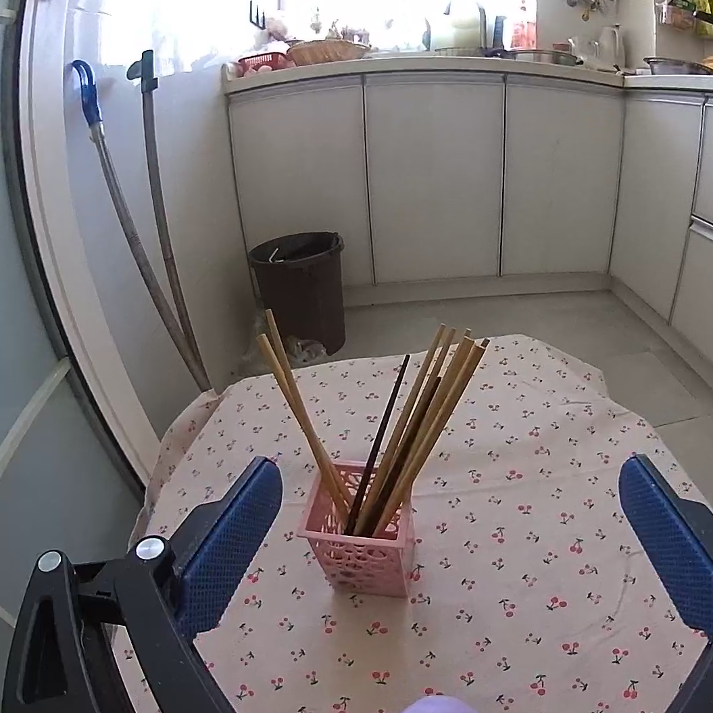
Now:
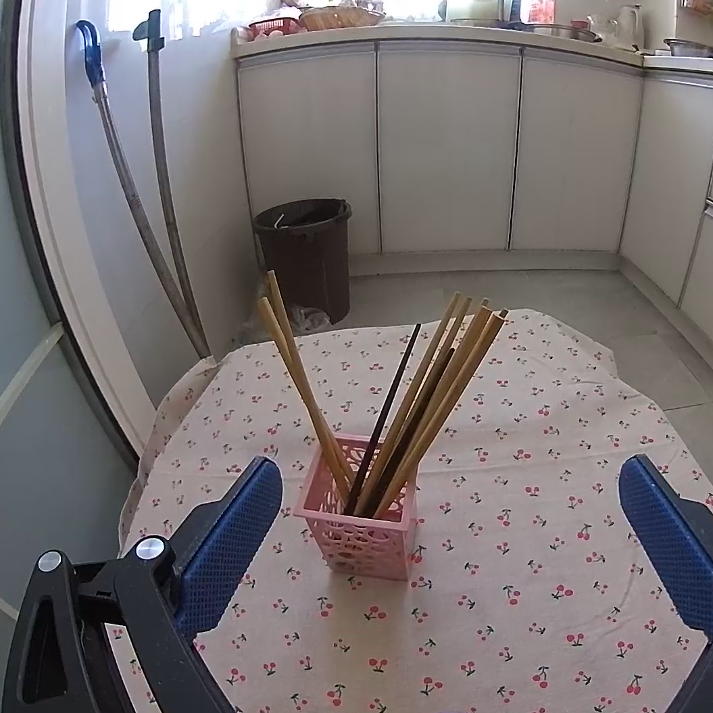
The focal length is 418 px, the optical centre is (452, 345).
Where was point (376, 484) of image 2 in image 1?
[373, 506]
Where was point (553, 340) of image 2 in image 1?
[543, 364]
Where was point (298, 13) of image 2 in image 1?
[286, 47]
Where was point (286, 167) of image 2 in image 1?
[278, 201]
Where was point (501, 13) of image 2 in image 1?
[484, 41]
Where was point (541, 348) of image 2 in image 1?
[530, 372]
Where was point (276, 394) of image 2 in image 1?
[276, 424]
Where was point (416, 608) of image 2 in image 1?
[416, 623]
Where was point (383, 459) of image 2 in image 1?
[379, 482]
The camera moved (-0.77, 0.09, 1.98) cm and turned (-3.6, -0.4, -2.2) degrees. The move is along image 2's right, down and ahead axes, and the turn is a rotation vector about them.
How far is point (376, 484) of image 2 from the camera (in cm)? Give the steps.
Same point in image 1: (373, 506)
Lens distortion: too large to triangulate
Depth ≈ 28.8 cm
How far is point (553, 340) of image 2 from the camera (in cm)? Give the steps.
Same point in image 1: (543, 364)
Lens distortion: small
Corrected for the turn = (543, 364) rotated by (3.6, 0.4, 2.2) degrees = (546, 341)
Parallax in x = 546 - 553 = -7 px, too small to triangulate
Depth ≈ 57.9 cm
